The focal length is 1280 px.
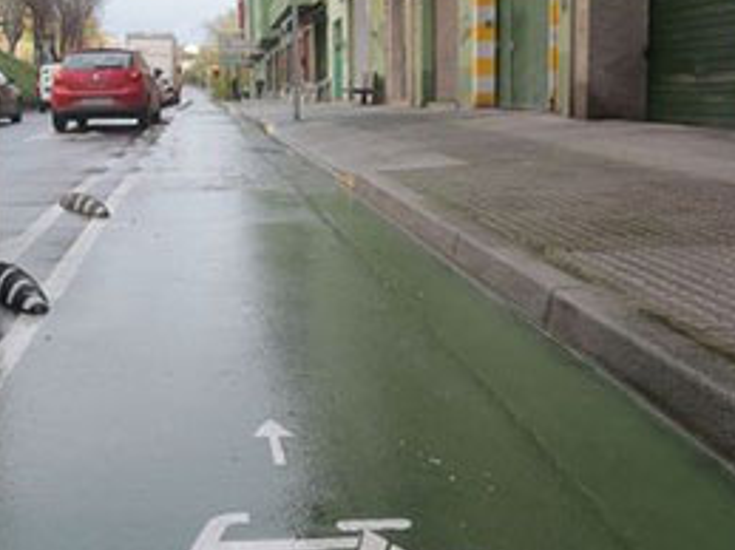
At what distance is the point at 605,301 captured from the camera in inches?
199

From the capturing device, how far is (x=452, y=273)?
6778 mm

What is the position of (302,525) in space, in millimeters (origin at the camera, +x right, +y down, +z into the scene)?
(-156, 599, 3051)

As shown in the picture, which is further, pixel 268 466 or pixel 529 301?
pixel 529 301

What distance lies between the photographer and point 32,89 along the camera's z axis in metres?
49.2

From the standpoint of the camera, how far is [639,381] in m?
4.34

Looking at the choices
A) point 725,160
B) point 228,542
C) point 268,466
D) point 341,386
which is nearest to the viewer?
point 228,542

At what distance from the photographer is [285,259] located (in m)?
7.15

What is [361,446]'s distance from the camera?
146 inches

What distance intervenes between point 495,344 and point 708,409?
1.35 metres

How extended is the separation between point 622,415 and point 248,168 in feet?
32.8

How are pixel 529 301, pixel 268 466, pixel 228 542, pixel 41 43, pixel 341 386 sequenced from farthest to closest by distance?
pixel 41 43, pixel 529 301, pixel 341 386, pixel 268 466, pixel 228 542

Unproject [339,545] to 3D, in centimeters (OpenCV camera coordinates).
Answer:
(-7, 62, 294)

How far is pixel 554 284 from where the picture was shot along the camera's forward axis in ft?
17.9

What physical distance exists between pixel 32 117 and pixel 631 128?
2367 centimetres

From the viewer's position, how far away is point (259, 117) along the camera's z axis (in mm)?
26076

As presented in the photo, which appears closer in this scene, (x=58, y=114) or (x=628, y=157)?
(x=628, y=157)

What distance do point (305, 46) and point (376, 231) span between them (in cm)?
5612

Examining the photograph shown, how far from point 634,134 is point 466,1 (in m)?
10.1

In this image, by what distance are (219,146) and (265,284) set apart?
12150mm

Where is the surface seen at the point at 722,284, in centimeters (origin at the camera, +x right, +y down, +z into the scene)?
(139, 4, 535)

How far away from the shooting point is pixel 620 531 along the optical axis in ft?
10.2
